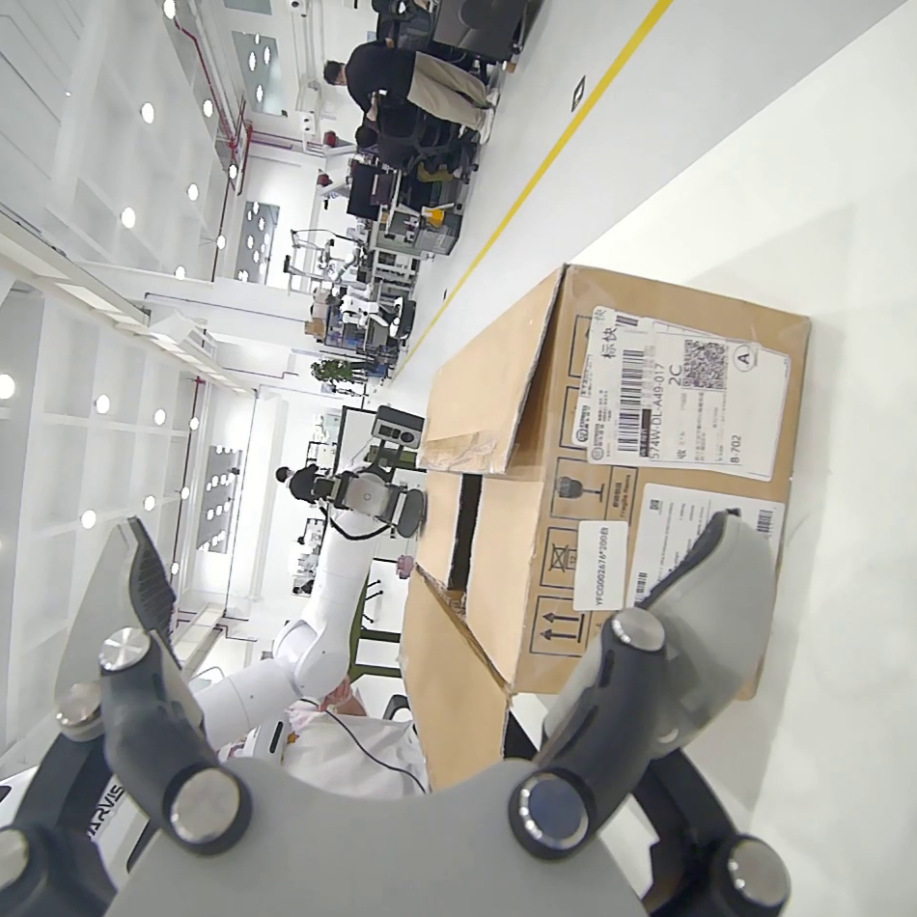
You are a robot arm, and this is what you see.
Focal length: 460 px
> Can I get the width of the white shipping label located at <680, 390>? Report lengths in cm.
7.9
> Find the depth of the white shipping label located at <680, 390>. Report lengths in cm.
25.6
